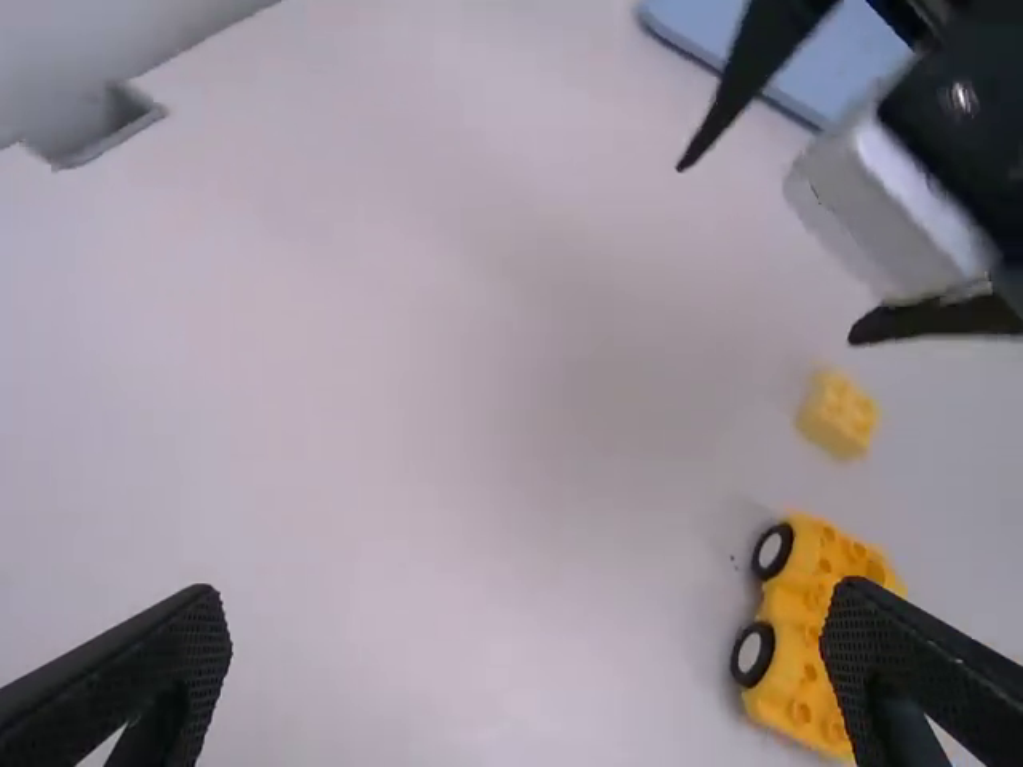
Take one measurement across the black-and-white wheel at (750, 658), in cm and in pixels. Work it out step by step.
Real size ≈ 2.7 cm
Opposite edges: (742, 685), (762, 623)
Size in the image = sqrt((762 - 742)^2 + (685 - 623)^2) = 65 px
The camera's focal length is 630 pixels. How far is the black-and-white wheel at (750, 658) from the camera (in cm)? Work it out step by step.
Distance = focal length * real size / size in the image = 630 * 2.7 / 65 = 26.2 cm
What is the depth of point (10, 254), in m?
0.28
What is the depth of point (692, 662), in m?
0.27
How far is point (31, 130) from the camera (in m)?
0.33
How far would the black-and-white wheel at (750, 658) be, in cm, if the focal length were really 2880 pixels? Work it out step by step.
Distance = focal length * real size / size in the image = 2880 * 2.7 / 65 = 119.6 cm
